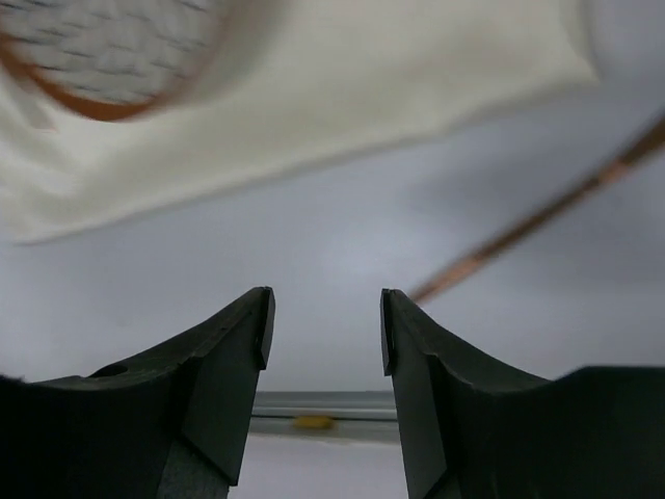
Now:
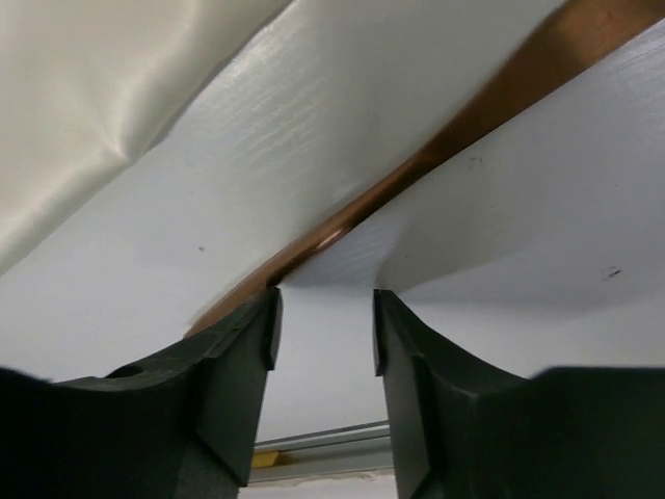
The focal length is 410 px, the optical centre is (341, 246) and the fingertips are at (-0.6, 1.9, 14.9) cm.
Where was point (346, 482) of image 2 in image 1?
[392, 448]
